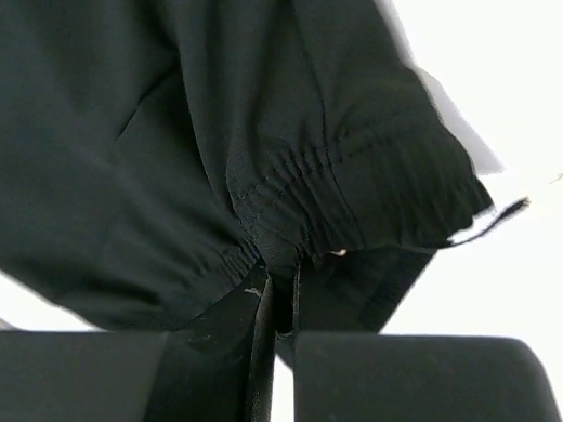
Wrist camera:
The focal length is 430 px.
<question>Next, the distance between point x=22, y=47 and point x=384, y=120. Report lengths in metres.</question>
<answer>0.15 m.</answer>
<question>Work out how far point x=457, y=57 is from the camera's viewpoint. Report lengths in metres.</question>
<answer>0.13 m.</answer>
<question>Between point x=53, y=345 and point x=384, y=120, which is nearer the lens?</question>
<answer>Point x=53, y=345.</answer>
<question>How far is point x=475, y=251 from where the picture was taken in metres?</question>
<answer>0.18 m.</answer>
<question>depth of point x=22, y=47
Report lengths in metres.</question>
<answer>0.18 m.</answer>
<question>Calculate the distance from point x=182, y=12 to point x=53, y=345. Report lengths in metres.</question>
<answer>0.14 m.</answer>
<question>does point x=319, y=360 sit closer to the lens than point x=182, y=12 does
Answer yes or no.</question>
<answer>Yes.</answer>
